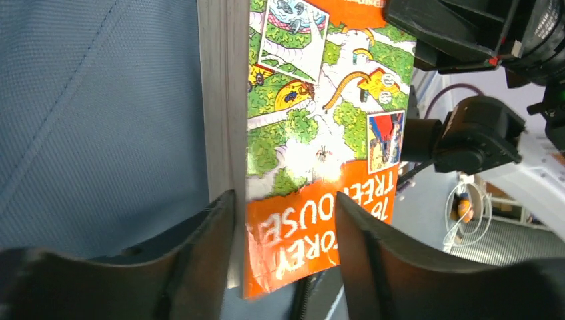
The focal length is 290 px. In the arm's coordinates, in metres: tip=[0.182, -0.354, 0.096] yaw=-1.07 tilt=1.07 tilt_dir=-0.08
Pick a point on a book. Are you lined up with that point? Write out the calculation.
Book: at (332, 58)
Spot straight below the gripper: (285, 196)
Error right in the image ≈ 0.024 m
Error up in the image ≈ 0.073 m
Image right, in the arm's axes = (cos(yaw), sin(yaw)) = (cos(-1.07), sin(-1.07)) = (0.480, -0.877)
Image up, in the arm's axes = (-sin(yaw), cos(yaw)) = (0.877, 0.480)
Move = error right * image right + error up * image up = 0.024 * (0.480, -0.877) + 0.073 * (0.877, 0.480) = (0.076, 0.014) m
New position = tip + move = (0.182, -0.354) + (0.076, 0.014) = (0.258, -0.340) m
Length of the move = sqrt(0.076^2 + 0.014^2) = 0.077 m
Lined up (within 0.02 m)? 0.077 >= 0.02, so no
